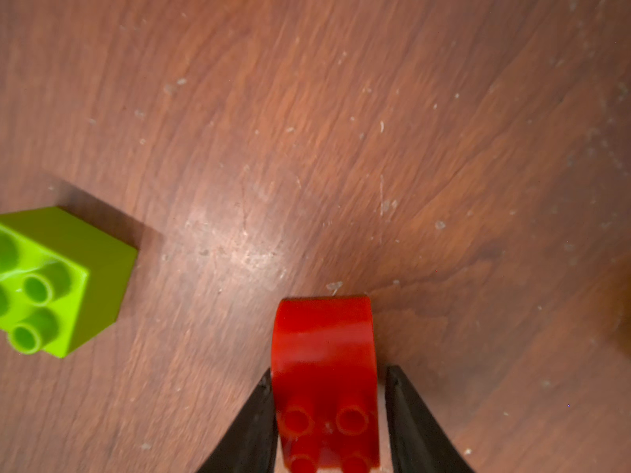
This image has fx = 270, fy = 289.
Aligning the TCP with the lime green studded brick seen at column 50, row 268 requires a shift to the left.
